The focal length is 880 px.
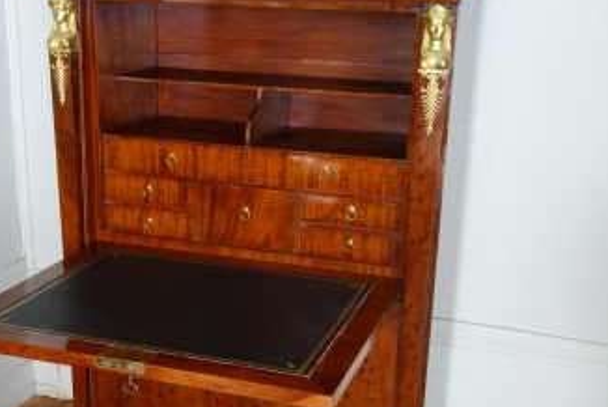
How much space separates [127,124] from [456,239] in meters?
0.97

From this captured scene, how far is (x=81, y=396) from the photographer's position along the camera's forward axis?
8.02 feet

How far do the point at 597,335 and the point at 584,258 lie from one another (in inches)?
9.2

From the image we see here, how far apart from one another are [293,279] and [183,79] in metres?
0.61

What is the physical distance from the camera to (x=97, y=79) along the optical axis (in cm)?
224

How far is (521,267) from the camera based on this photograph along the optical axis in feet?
8.38

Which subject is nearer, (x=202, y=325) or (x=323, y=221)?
(x=202, y=325)

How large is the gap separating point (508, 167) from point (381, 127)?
38 centimetres

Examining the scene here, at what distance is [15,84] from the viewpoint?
2.89 m

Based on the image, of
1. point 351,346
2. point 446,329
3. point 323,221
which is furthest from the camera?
point 446,329

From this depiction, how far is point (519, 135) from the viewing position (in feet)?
8.11

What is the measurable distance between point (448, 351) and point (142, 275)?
1.05m

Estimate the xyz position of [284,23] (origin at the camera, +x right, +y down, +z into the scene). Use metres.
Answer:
(-0.05, -0.49, 2.46)

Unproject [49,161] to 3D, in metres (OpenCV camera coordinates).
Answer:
(-0.85, -0.14, 2.92)

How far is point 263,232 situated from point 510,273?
0.79 metres

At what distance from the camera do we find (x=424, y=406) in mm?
2261

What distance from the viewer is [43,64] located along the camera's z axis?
2.84 m

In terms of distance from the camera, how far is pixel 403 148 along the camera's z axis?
2.25m

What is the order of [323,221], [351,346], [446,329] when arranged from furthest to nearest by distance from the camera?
[446,329]
[323,221]
[351,346]

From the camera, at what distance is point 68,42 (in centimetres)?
219

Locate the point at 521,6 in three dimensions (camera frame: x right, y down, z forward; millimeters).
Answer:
(573, -517, 2394)

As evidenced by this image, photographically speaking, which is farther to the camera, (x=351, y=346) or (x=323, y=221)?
(x=323, y=221)

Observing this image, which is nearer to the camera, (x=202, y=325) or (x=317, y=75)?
(x=202, y=325)
